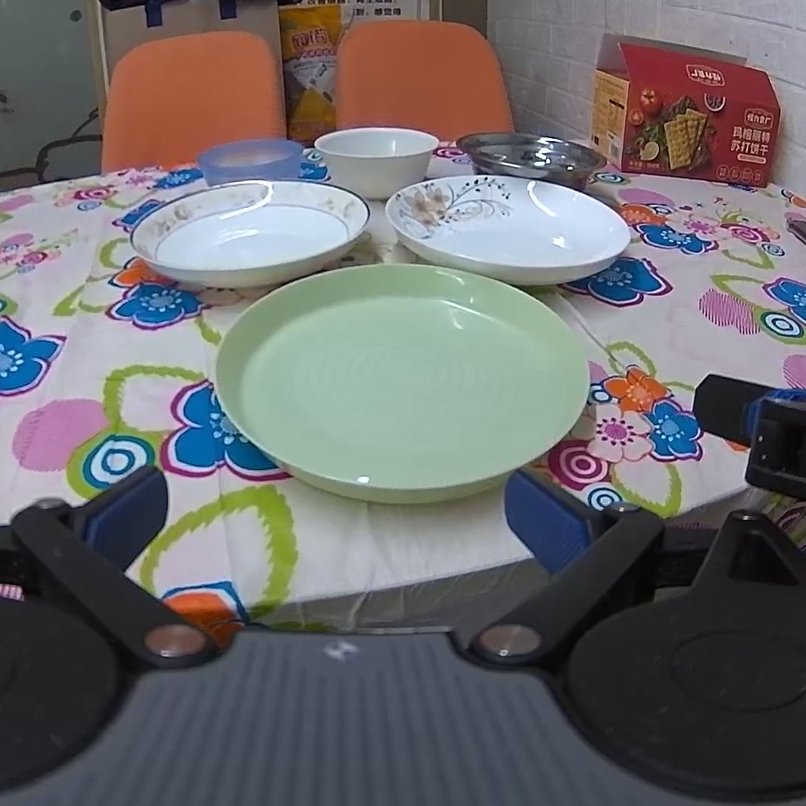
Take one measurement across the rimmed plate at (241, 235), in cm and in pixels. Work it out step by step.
Physical size ≈ 16.8 cm
Opposite edges: (131, 241), (364, 228)
Size in the image = sqrt((364 - 131)^2 + (241 - 228)^2) = 233 px
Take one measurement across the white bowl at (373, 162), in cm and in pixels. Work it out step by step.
Physical size ≈ 9.2 cm
Opposite edges: (325, 163), (429, 163)
Size in the image = 429 - 325 = 104 px
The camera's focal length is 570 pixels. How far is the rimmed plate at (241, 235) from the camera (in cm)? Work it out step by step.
Depth = focal length * physical size / size in the image = 570 * 16.8 / 233 = 41.1 cm
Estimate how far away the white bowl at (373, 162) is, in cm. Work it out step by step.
Depth = focal length * physical size / size in the image = 570 * 9.2 / 104 = 50.4 cm
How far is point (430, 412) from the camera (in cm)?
26.3
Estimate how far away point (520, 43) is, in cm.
126.1
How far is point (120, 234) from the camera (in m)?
0.472
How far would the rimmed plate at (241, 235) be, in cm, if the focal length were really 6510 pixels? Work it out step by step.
Depth = focal length * physical size / size in the image = 6510 * 16.8 / 233 = 469.4 cm
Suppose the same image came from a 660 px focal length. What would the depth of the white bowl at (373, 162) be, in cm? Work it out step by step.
Depth = focal length * physical size / size in the image = 660 * 9.2 / 104 = 58.4 cm
